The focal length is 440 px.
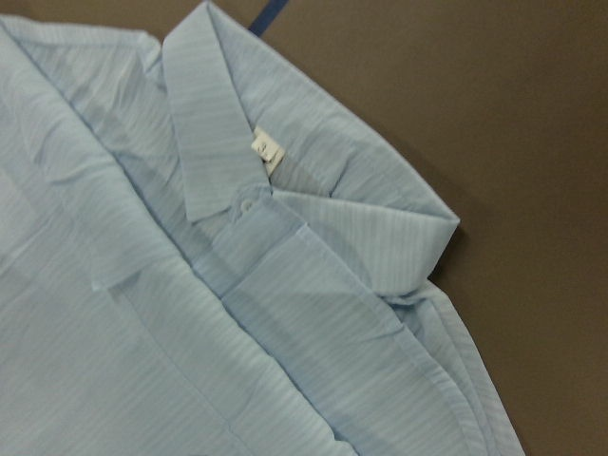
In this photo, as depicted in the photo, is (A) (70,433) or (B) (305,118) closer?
(B) (305,118)

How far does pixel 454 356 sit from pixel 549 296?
0.185 ft

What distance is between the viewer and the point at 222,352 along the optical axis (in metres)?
0.280

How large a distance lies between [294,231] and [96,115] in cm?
16.7

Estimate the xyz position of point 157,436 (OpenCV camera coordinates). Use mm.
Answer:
(-102, 145, 304)

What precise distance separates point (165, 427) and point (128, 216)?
0.147 meters

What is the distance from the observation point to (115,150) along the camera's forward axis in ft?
0.992

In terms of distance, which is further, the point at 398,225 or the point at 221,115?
the point at 221,115

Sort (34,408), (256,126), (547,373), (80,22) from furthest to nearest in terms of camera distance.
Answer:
(34,408) → (80,22) → (256,126) → (547,373)

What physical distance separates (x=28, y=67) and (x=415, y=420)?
0.357 m

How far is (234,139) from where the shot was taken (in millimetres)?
267

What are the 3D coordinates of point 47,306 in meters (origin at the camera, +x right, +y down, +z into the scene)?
(-0.192, 0.060, 0.328)

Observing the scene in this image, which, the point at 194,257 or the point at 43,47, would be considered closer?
the point at 194,257

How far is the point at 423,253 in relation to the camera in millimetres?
232

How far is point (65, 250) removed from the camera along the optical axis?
1.049 feet

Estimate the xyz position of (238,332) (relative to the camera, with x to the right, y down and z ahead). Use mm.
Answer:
(-42, 66, 276)

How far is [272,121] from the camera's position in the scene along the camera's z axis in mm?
258

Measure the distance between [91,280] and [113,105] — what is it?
0.403 feet

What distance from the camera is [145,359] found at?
30.0 cm

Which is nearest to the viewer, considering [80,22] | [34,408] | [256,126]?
[256,126]

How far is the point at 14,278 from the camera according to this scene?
0.339 m

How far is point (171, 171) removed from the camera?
0.284 metres

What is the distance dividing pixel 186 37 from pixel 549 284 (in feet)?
0.821
